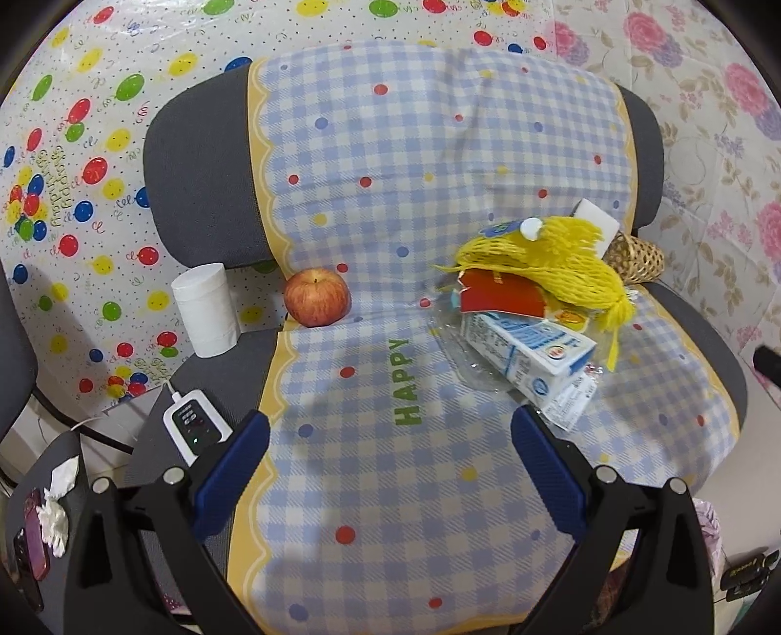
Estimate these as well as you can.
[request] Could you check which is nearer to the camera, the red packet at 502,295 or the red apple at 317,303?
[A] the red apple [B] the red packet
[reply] B
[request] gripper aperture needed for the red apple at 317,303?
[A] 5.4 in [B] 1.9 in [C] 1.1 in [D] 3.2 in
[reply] D
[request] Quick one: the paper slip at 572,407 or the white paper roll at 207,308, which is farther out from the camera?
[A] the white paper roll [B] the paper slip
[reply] A
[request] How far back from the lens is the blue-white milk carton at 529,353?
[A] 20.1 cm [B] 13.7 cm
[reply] A
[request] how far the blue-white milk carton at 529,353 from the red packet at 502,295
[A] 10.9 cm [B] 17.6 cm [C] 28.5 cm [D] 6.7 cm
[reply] D
